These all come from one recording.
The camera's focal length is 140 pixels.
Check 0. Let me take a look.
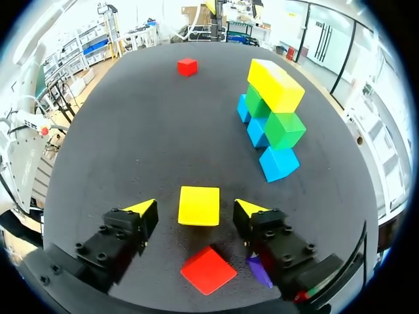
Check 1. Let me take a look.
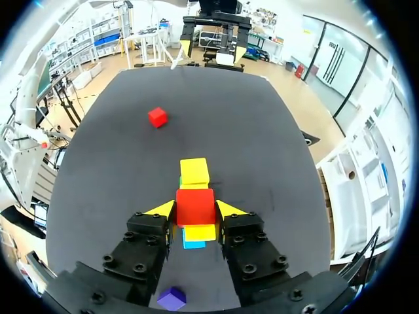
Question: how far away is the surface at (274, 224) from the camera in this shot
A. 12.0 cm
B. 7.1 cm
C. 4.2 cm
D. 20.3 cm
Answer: D.

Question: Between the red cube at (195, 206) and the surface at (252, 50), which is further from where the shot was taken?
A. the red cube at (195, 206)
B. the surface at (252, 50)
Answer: B.

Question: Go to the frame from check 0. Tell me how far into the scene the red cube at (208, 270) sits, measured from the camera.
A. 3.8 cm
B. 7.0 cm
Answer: B.

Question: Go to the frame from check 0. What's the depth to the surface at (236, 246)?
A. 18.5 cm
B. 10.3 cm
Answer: B.

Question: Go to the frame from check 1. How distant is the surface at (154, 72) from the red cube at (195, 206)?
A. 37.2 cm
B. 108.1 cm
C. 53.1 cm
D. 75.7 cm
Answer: C.

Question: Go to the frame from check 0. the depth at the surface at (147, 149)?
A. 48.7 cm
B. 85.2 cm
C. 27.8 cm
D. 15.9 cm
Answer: D.

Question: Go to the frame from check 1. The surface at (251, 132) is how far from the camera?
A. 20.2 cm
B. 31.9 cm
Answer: B.

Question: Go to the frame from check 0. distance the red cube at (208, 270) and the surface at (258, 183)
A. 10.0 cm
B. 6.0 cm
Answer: A.

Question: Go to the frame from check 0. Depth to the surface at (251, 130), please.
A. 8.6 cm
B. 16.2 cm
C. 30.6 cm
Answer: B.

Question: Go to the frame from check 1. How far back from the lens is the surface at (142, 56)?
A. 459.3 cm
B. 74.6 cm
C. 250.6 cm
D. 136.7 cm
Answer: C.

